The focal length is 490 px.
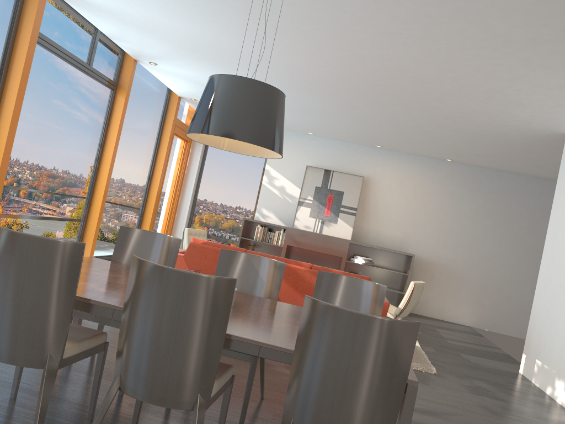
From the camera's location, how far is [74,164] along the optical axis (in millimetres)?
6670

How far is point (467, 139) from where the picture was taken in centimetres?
781

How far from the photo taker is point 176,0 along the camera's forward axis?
4803 millimetres

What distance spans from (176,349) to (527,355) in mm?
5573

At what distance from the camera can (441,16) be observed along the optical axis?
3.99 meters

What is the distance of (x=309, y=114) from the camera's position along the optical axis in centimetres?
844

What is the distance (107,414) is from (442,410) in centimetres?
269

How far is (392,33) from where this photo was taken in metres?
4.51

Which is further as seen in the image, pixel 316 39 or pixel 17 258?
pixel 316 39

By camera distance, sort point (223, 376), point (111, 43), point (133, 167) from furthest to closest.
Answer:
point (133, 167) → point (111, 43) → point (223, 376)

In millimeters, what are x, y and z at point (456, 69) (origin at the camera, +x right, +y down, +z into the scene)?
(1792, -1419, 5037)

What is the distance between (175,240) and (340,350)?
1968 millimetres

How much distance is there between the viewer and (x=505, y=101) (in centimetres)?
568

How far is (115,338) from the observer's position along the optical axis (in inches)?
160

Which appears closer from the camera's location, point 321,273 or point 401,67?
point 321,273

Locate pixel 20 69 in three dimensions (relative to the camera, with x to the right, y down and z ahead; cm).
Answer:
(-271, -143, 507)

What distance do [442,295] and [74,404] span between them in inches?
328

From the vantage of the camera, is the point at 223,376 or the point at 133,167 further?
the point at 133,167

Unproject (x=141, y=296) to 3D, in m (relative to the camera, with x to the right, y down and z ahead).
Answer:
(-0.58, 0.37, 2.01)

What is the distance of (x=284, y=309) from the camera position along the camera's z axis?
3037 mm

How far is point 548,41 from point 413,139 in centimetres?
460

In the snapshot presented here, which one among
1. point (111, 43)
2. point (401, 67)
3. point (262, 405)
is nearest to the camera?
point (262, 405)

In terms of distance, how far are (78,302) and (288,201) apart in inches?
320
